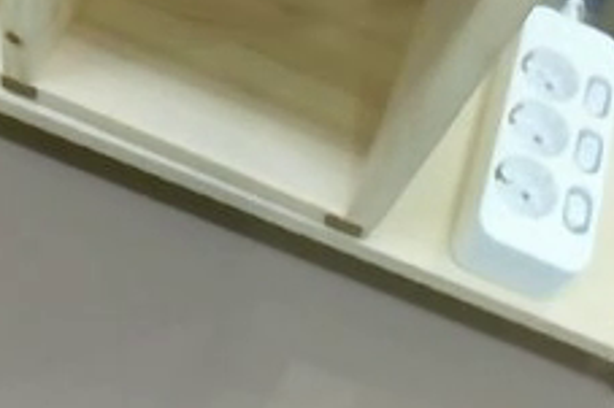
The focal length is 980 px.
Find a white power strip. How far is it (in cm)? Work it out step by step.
Location: (531, 201)
Edges: (479, 135), (605, 168)
Size in pixels = √((605 - 479)² + (168 - 135)²) = 130 px
Physical size ≈ 7.5 cm
Depth = focal length × physical size / size in pixels = 980 × 7.5 / 130 = 56.5 cm
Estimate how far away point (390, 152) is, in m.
0.466
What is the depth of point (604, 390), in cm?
58.6
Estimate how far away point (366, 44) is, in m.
0.562
